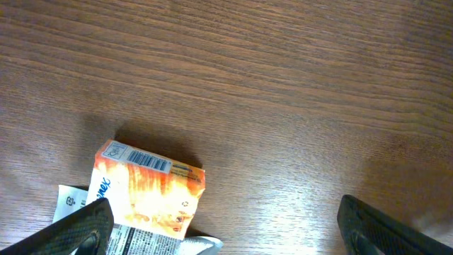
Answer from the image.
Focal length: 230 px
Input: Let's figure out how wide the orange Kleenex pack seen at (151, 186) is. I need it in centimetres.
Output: 7.4
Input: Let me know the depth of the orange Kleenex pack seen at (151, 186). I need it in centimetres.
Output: 15.4
